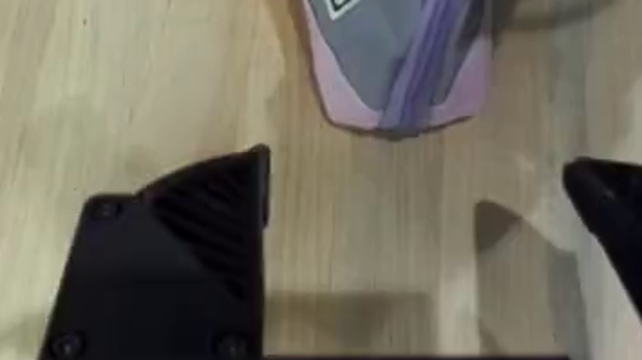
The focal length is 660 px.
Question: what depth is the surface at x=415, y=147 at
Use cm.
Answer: The distance from the camera to the surface at x=415, y=147 is 29.5 cm.

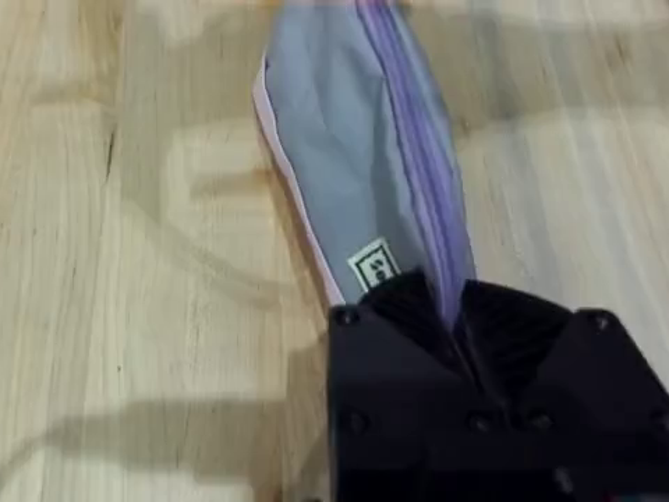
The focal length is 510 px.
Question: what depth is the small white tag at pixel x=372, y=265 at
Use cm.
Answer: The distance from the camera to the small white tag at pixel x=372, y=265 is 21.3 cm.

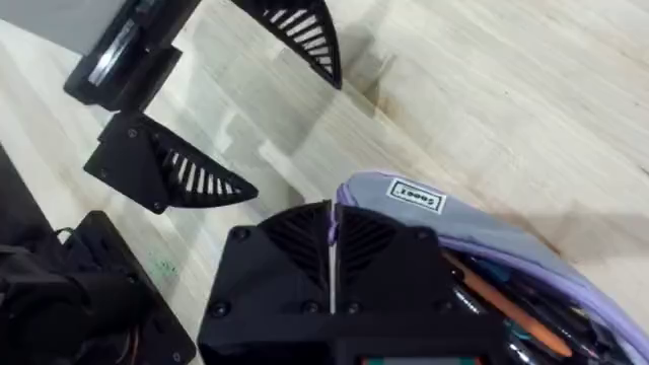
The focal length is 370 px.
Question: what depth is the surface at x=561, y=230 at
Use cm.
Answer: The distance from the camera to the surface at x=561, y=230 is 27.6 cm.

